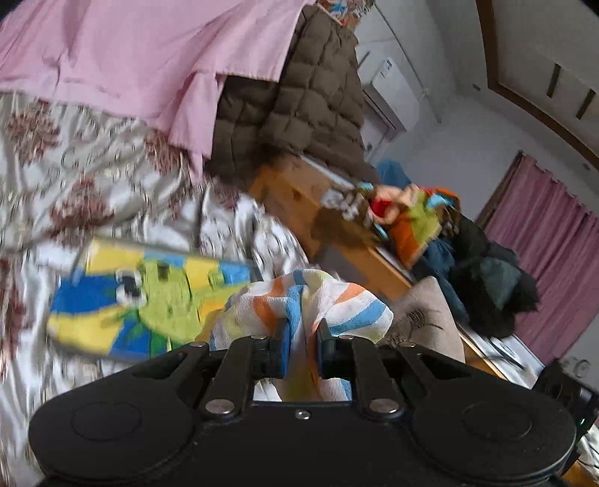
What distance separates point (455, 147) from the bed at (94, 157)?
~304 cm

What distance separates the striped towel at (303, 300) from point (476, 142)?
~311 cm

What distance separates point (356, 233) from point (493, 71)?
~244 cm

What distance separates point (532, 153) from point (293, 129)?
~283 cm

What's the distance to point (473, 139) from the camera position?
~236 cm

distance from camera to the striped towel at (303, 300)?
~15 cm

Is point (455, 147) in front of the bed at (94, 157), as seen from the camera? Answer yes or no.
no

